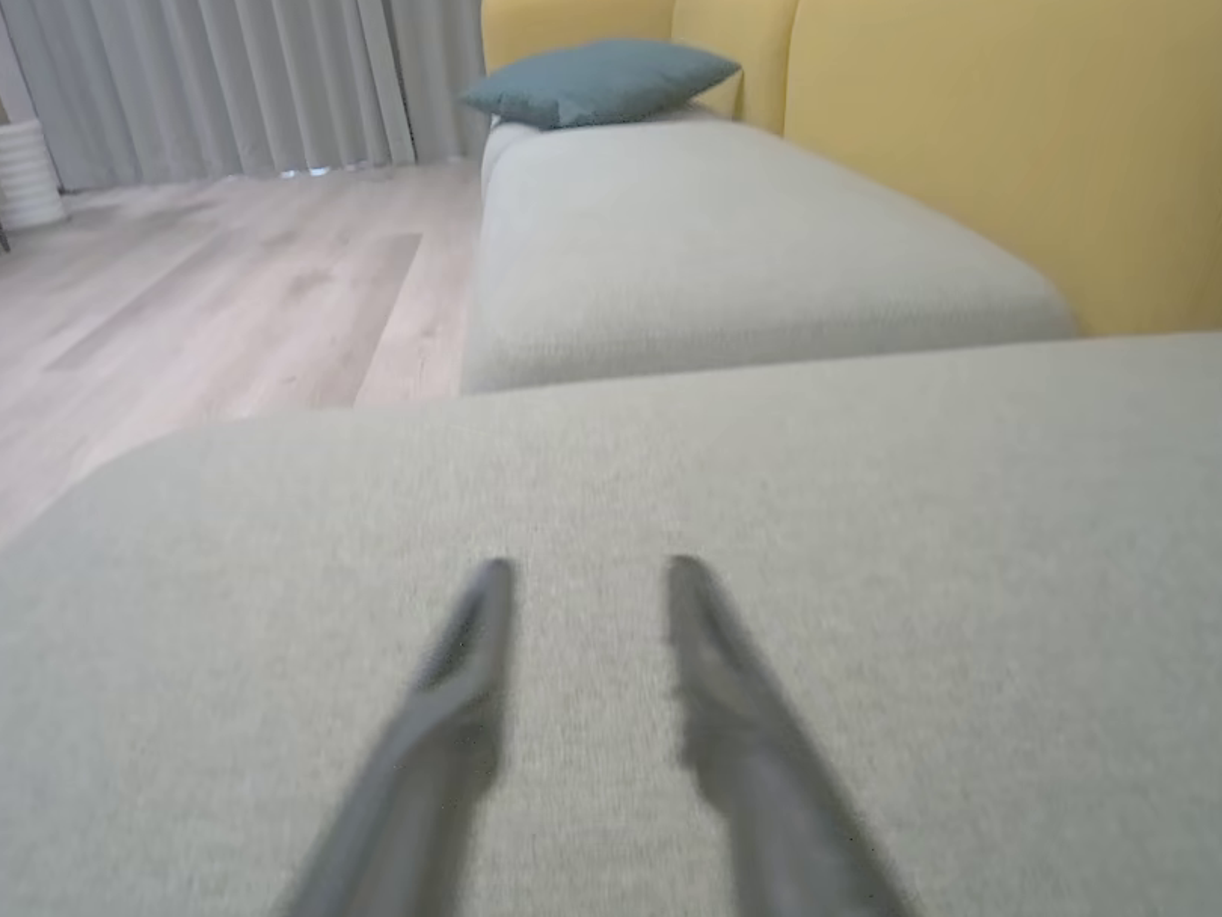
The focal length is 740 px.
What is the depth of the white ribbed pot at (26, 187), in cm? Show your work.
Physical span ≈ 35.2 cm
Opposite edges: (12, 125), (35, 225)
Span in the image = √((35 − 12)² + (225 − 125)²) = 103 px
Distance from the camera = focal length × physical span ÷ span in the image = 740 × 35.2 ÷ 103 = 252.9 cm
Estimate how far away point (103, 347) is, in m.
1.633
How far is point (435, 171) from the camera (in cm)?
322.8
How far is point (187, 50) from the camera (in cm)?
315.0
